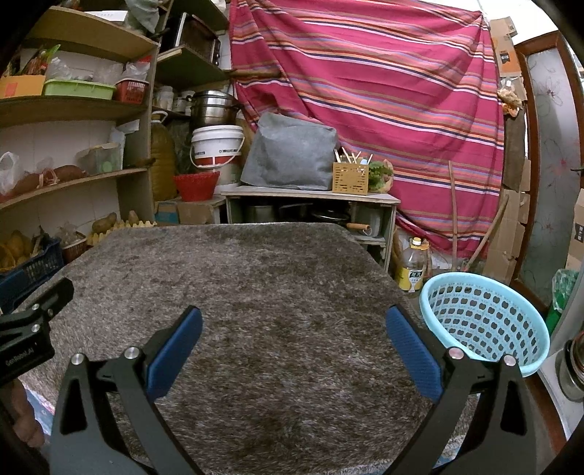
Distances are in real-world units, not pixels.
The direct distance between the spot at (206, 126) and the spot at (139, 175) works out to 18 in.
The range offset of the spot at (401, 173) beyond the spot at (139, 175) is 13 in.
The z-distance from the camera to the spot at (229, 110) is 42 in.
